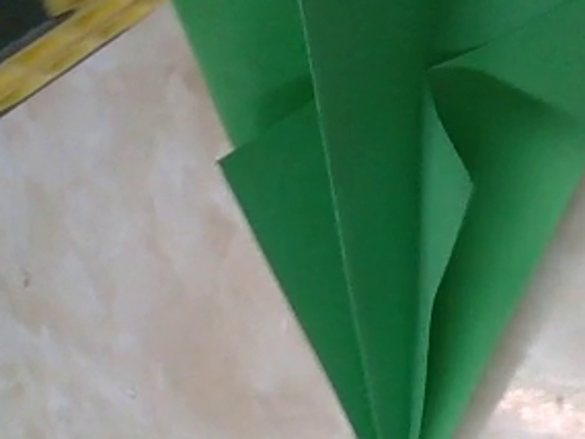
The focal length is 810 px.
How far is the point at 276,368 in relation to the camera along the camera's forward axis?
0.212m

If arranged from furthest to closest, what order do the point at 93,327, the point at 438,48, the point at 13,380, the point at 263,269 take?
the point at 13,380 > the point at 93,327 > the point at 263,269 > the point at 438,48

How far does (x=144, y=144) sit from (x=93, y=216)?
3.5 centimetres

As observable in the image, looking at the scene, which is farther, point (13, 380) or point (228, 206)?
point (13, 380)

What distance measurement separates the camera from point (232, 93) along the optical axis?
15.8cm

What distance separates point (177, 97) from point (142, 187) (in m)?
0.031

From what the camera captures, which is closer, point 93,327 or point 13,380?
point 93,327

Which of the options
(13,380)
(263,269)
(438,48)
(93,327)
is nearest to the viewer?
(438,48)

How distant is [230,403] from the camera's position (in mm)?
227

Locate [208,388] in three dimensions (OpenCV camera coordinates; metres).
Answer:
(-0.023, 0.047, 0.232)

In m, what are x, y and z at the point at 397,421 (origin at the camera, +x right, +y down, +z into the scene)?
(0.020, 0.039, 0.154)

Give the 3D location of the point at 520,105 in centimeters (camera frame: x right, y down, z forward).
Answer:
(3.9, -1.9, 13.3)

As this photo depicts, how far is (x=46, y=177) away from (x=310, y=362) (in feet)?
0.373

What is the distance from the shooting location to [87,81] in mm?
243

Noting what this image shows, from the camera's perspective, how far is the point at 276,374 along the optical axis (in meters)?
0.213

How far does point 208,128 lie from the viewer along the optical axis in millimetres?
212

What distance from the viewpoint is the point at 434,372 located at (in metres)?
0.155

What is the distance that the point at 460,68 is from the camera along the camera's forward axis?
5.25 inches

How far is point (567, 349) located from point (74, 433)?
7.34 inches

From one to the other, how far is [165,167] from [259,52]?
3.29 inches

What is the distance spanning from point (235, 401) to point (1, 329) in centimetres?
11.7

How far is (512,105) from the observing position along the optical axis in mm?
134
